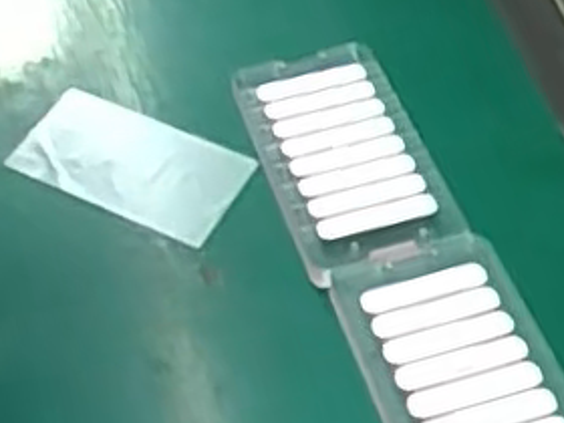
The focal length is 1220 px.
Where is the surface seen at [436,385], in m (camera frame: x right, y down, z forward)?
(0.056, 0.064, 0.461)

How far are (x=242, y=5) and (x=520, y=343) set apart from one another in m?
0.234

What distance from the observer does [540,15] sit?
58.9 centimetres

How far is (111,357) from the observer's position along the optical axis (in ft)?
1.585

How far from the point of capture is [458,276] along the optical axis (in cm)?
49.2

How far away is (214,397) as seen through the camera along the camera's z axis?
1.537ft

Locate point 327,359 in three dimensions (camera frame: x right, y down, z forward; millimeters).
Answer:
(17, 56, 475)

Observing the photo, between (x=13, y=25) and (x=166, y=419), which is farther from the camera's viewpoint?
(x=13, y=25)

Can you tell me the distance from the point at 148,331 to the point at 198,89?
0.131m

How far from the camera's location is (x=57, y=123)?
558mm

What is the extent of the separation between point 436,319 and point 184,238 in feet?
0.368

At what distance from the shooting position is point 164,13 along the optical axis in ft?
2.007

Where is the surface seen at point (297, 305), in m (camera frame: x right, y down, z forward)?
(0.006, 0.037, 0.494)

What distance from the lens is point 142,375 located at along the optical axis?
0.478 m

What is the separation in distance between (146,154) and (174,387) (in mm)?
121

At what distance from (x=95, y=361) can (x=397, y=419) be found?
12.0 centimetres

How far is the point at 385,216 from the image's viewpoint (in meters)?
0.513

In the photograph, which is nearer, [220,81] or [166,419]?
[166,419]

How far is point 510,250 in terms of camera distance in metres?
0.553
